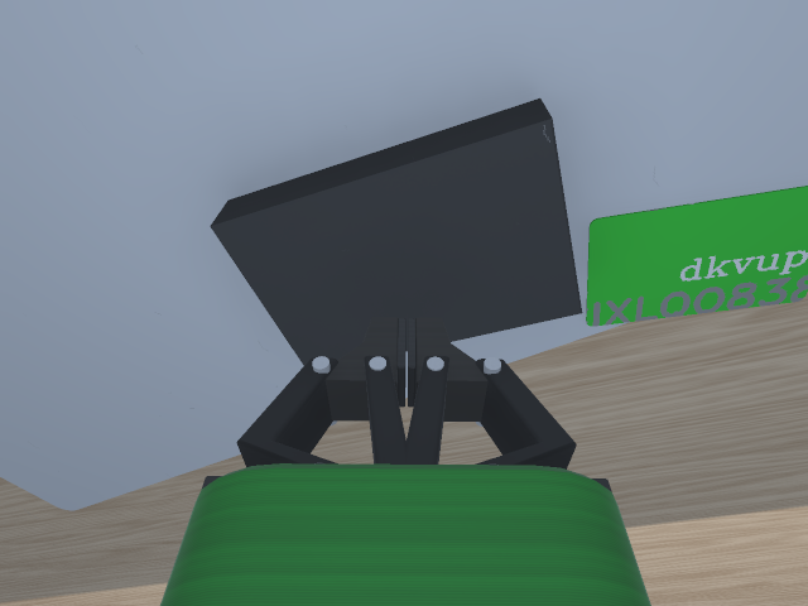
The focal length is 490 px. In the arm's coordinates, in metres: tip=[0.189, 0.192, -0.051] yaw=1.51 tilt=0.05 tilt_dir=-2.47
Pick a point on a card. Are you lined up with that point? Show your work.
Card: at (698, 258)
Going straight down, the gripper lands at: (409, 280)
Error right in the image: about 0.111 m
Error up in the image: about -0.001 m
Image right, in the arm's axes = (cos(yaw), sin(yaw)) = (cos(1.51), sin(1.51)) = (0.061, 0.998)
Image up, in the arm's axes = (-sin(yaw), cos(yaw)) = (-0.998, 0.061)
Move = error right * image right + error up * image up = 0.111 * (0.061, 0.998) + (-0.001) * (-0.998, 0.061) = (0.008, 0.111) m
Goal = tip + move = (0.189, 0.192) + (0.008, 0.111) = (0.197, 0.303) m
Length of the move = sqrt(0.008^2 + 0.111^2) = 0.111 m
Lined up (within 0.02 m)? 0.111 >= 0.02, so no
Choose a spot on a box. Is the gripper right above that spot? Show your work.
Box: at (414, 236)
Going straight down, the gripper lands at: (409, 280)
Error right in the image: about 0.001 m
Error up in the image: about 0.018 m
Image right, in the arm's axes = (cos(yaw), sin(yaw)) = (cos(1.51), sin(1.51)) = (0.061, 0.998)
Image up, in the arm's axes = (-sin(yaw), cos(yaw)) = (-0.998, 0.061)
Move = error right * image right + error up * image up = 0.001 * (0.061, 0.998) + 0.018 * (-0.998, 0.061) = (-0.018, 0.002) m
Goal = tip + move = (0.189, 0.192) + (-0.018, 0.002) = (0.171, 0.194) m
Length of the move = sqrt((-0.018)^2 + 0.002^2) = 0.018 m
Lined up (within 0.02 m)? 0.018 < 0.02, so yes
